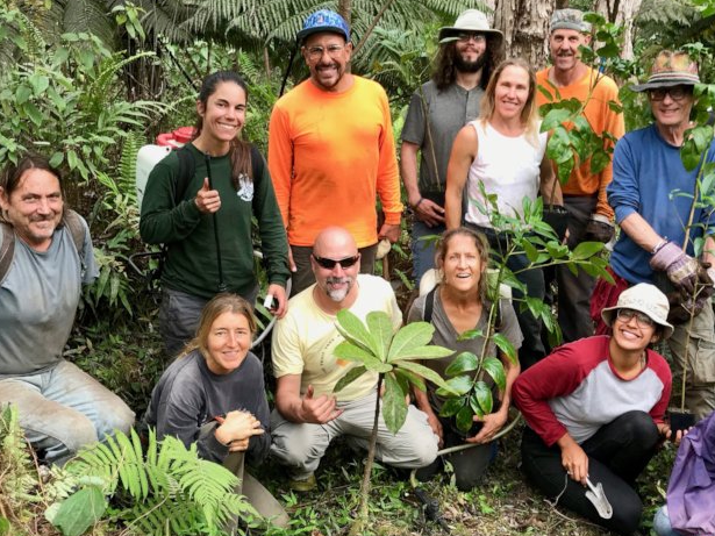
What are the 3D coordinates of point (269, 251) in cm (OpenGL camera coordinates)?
(-48, 9, -464)

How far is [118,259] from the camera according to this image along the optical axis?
18.9ft

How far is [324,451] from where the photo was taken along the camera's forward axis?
4.55 m

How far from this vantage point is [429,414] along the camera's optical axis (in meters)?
4.59

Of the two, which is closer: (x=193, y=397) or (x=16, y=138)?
(x=193, y=397)

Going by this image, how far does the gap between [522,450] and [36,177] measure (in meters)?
2.82

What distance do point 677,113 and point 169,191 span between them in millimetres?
2601

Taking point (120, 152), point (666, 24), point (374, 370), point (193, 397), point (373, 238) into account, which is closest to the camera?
point (374, 370)

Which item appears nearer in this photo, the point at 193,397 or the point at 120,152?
the point at 193,397

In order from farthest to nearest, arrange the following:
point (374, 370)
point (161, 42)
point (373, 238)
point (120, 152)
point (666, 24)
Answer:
point (666, 24), point (161, 42), point (120, 152), point (373, 238), point (374, 370)

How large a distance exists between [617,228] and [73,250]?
9.62ft

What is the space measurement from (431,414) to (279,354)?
92cm

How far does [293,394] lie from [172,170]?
128 cm

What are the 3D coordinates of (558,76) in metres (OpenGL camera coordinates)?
(1.20, 1.14, -4.96)

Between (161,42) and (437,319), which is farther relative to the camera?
(161,42)

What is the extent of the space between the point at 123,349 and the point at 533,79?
3086 millimetres

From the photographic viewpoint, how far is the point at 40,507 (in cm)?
304

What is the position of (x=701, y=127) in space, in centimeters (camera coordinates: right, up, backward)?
(163, 67, -391)

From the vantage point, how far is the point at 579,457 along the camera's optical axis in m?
4.23

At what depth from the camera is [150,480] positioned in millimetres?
3547

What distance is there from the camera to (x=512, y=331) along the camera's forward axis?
4.52 metres

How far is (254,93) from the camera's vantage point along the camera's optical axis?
7.06 m

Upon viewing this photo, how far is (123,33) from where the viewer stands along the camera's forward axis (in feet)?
25.1
